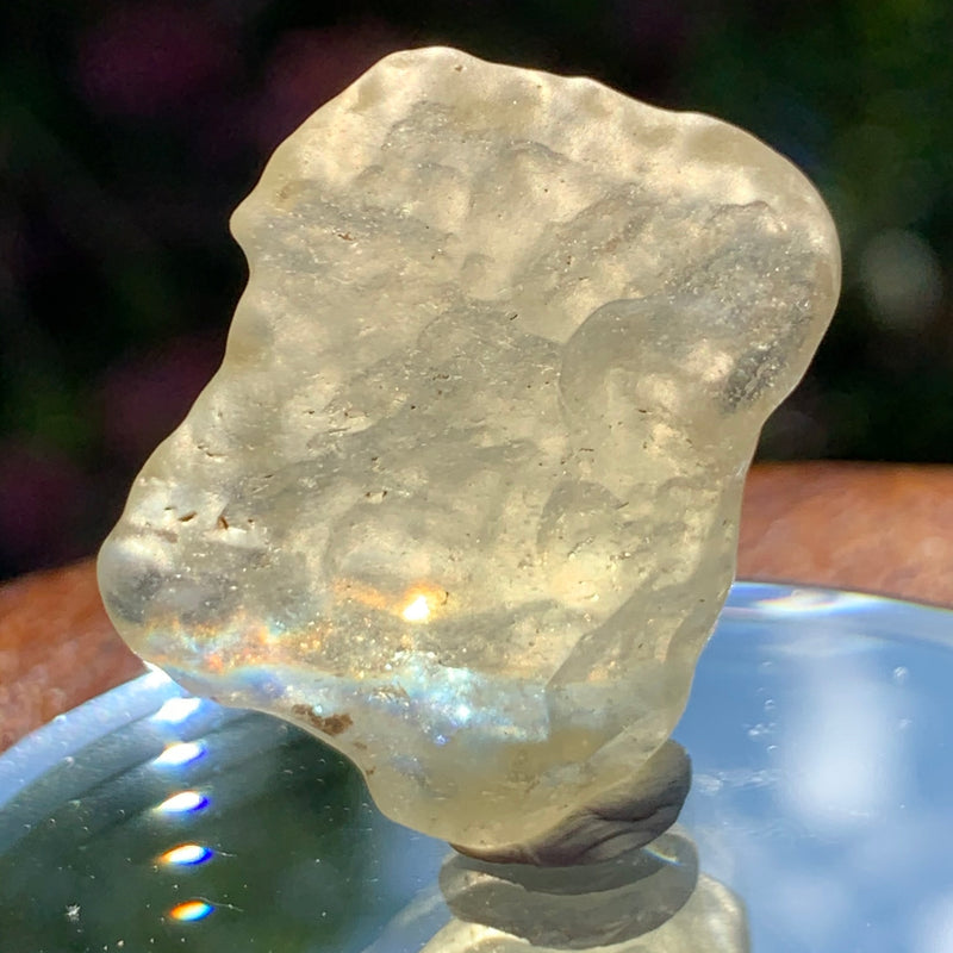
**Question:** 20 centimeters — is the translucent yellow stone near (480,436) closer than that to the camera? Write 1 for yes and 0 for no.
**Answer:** 1

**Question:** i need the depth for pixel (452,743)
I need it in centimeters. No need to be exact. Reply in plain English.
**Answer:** Pixel (452,743) has a depth from the camera of 7 centimeters.

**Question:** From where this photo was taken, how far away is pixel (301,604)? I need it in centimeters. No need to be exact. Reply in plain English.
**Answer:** Measured from the camera, pixel (301,604) is 7 centimeters away.

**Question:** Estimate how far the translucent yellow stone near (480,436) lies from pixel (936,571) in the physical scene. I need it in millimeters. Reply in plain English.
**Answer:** The straight-line distance between pixel (936,571) and the translucent yellow stone near (480,436) is 42 millimeters.

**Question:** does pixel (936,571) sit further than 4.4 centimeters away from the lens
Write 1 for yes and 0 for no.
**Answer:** 1

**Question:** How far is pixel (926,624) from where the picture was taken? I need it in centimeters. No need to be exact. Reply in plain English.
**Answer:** Pixel (926,624) sits 9 centimeters from the camera.

